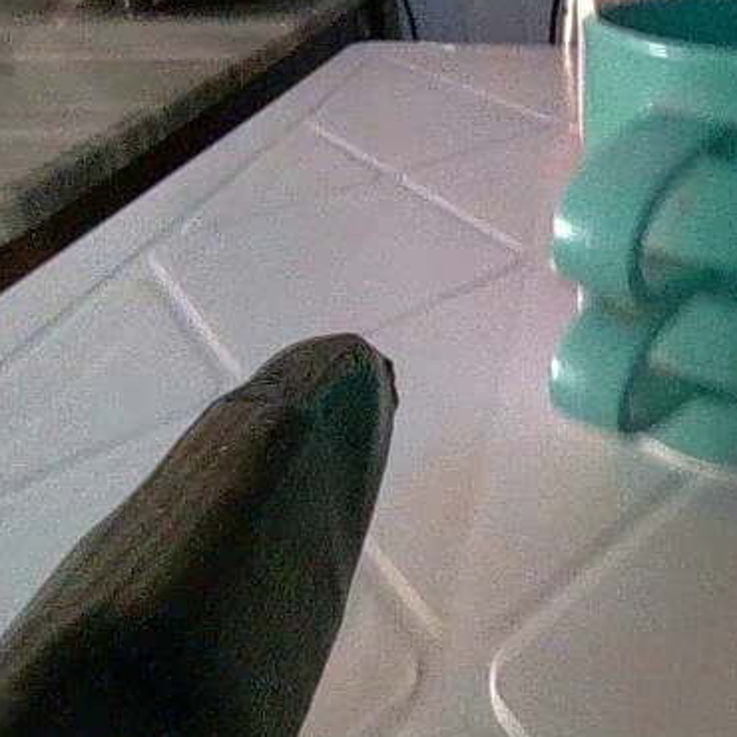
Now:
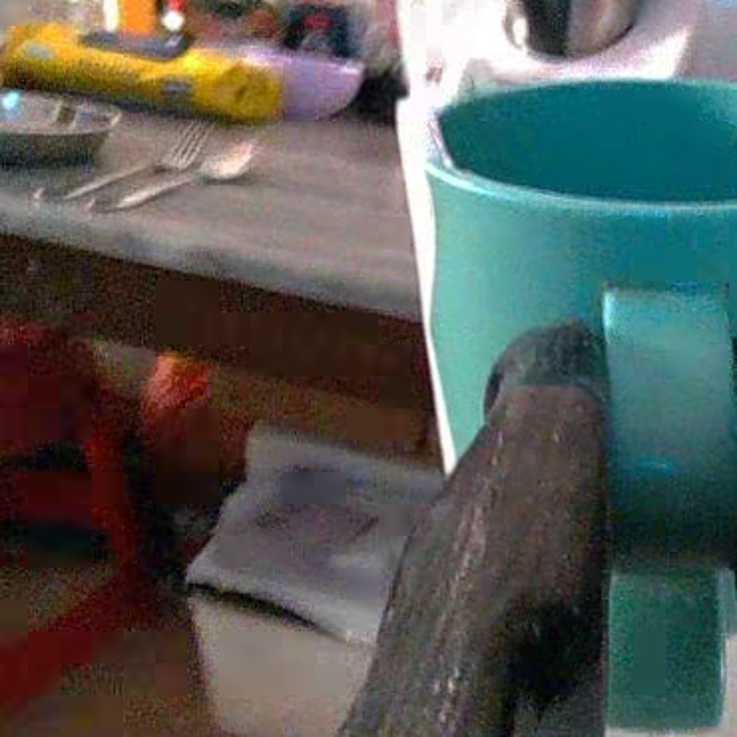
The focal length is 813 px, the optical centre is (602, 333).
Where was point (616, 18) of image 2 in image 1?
out of view
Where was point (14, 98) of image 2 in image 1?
out of view
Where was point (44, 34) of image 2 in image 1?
out of view
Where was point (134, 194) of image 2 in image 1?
out of view
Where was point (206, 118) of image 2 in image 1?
out of view
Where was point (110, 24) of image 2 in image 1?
out of view
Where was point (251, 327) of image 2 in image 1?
out of view
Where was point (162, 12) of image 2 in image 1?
out of view
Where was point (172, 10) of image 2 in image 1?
out of view
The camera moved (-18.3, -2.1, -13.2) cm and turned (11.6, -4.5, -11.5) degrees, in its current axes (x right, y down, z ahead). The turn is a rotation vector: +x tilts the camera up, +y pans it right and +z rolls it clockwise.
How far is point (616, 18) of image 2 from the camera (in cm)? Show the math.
Same point in image 1: out of view, so can't triangulate
Estimated depth ≈ 87.7 cm
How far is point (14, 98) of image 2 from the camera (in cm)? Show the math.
Same point in image 1: out of view, so can't triangulate
Estimated depth ≈ 66.3 cm
